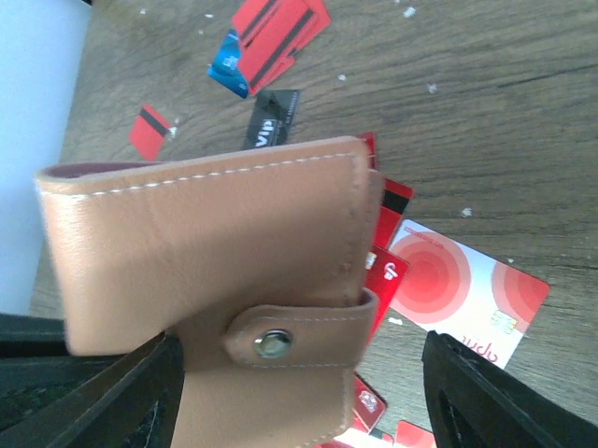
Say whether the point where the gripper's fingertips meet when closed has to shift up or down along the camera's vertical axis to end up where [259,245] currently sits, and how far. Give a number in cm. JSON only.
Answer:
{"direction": "up", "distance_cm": 3.0}

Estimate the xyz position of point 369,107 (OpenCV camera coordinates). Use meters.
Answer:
(0.052, -0.084, 0.264)

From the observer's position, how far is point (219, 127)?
369 millimetres

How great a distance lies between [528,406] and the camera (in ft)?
0.192

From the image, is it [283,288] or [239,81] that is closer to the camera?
[283,288]

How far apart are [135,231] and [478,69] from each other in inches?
8.89

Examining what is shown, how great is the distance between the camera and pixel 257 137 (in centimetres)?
33.0

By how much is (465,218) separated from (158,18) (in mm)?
497

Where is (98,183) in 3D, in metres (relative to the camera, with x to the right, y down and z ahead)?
(-0.038, -0.008, 0.069)

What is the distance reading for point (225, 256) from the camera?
0.079 metres

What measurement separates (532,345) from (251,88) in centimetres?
29.9

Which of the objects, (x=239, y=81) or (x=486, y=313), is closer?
(x=486, y=313)

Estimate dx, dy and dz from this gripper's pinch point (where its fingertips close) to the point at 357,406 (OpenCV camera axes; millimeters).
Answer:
(37, 81, 134)

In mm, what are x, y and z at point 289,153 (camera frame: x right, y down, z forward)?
(-2, -14, 75)

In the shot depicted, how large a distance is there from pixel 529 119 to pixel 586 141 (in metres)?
0.029

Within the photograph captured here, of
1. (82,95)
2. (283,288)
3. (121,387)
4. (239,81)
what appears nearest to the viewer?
(121,387)

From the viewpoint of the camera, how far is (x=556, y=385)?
172 mm

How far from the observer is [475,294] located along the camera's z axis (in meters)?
0.200

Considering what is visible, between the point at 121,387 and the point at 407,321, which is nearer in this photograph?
the point at 121,387

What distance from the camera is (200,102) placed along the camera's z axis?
398 mm

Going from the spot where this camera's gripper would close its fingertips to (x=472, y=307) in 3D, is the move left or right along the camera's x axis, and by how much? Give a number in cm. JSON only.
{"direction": "right", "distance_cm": 9.5}

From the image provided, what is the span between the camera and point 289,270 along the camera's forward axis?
8.4 cm

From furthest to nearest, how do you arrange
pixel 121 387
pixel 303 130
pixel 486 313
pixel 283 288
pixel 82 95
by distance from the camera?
pixel 82 95 → pixel 303 130 → pixel 486 313 → pixel 283 288 → pixel 121 387

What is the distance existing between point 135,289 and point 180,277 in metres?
0.011

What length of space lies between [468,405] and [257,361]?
49mm

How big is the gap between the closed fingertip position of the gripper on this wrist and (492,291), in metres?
0.144

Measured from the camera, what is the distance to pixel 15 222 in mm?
637
